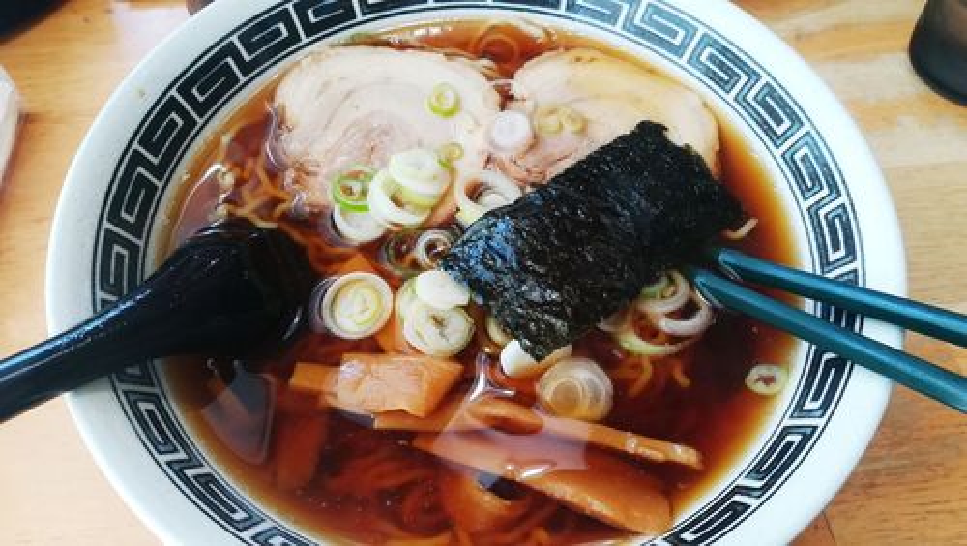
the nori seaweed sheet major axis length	6.5 cm.
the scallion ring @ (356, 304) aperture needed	1.9 cm.
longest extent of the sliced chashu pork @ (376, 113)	6.2 cm.
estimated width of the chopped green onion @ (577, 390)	1.9 cm.
